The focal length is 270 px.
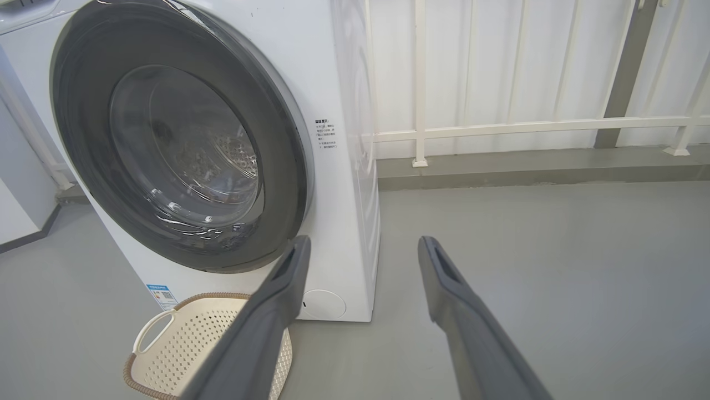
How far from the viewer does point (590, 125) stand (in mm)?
1098

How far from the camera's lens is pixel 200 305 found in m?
0.598

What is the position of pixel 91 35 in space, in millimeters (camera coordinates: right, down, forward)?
(-358, -221, 351)

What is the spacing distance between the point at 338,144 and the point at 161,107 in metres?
0.343

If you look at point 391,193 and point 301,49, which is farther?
point 391,193

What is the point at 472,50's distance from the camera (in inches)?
40.25

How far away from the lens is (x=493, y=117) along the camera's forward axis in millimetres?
1150

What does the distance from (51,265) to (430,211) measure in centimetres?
152.7

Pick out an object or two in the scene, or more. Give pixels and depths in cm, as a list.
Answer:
- white washing machine [349,111]: 42.3 cm
- cream basket [194,344]: 59.6 cm
- white railing [527,125]: 110.8 cm
- low kerb [527,166]: 113.5 cm

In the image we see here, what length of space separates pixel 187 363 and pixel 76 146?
19.01 inches

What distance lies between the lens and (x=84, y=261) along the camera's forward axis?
3.340 feet

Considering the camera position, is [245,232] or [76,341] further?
[76,341]

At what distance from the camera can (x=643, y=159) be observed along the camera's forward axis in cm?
105.4

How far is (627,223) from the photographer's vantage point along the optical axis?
32.03 inches

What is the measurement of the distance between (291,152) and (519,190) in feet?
3.487

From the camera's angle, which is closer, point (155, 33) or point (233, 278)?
point (155, 33)

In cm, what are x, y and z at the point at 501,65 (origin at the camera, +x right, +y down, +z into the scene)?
(58.7, -51.9, 105.0)

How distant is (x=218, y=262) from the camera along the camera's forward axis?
519 millimetres
